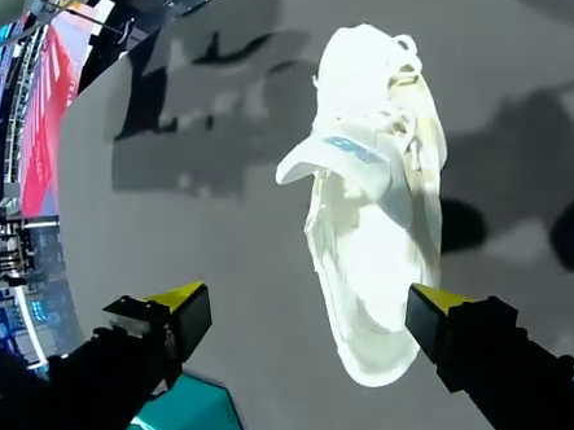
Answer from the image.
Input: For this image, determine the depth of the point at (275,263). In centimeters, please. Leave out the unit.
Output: 29.9
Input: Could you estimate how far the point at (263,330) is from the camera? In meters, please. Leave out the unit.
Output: 0.316
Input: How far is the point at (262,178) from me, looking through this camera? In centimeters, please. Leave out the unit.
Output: 29.7
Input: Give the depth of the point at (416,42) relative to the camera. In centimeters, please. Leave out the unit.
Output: 21.2
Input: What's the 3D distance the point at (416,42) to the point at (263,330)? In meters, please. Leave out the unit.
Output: 0.367
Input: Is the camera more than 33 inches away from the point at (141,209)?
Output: no
